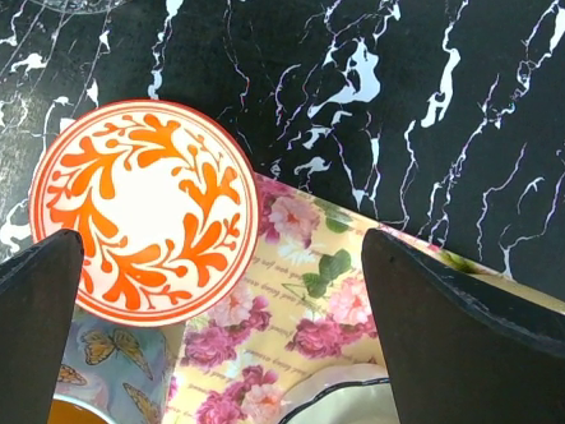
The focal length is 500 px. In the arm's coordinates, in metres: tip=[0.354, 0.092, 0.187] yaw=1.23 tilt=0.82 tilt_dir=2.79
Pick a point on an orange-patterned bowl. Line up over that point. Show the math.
Orange-patterned bowl: pixel (146, 212)
Going straight down, the gripper lands at: (224, 201)
Error right in the picture ~ -0.046 m
Error up in the picture ~ -0.007 m
Picture right, in the arm's axes = (cos(yaw), sin(yaw)) = (cos(1.23), sin(1.23)) = (0.334, 0.942)
Picture up, in the arm's axes = (-sin(yaw), cos(yaw)) = (-0.942, 0.334)
Move = error right * picture right + error up * picture up = -0.046 * (0.334, 0.942) + (-0.007) * (-0.942, 0.334) = (-0.009, -0.046) m
Target = tip + move = (0.354, 0.092) + (-0.009, -0.046) = (0.345, 0.046) m
Distance to move = sqrt((-0.009)**2 + (-0.046)**2) = 0.047 m
Lined up before moving (within 0.02 m)? 0.047 >= 0.02, so no
